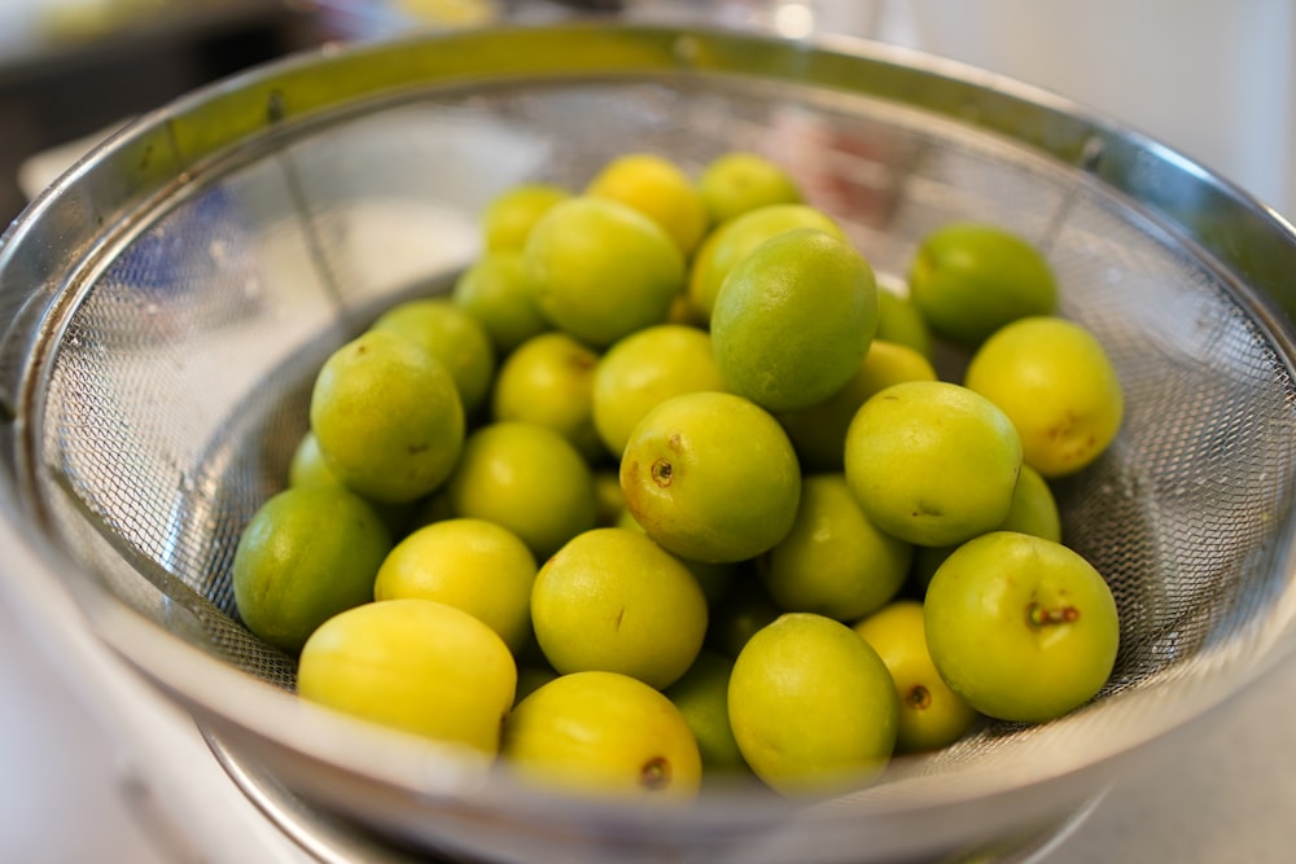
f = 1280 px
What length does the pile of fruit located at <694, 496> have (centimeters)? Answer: 19.2cm
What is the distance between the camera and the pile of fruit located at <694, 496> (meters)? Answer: 0.265m
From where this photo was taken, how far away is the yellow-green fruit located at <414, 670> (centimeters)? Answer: 23.9cm
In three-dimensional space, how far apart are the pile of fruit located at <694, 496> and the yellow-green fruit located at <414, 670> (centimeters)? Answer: 6.7cm
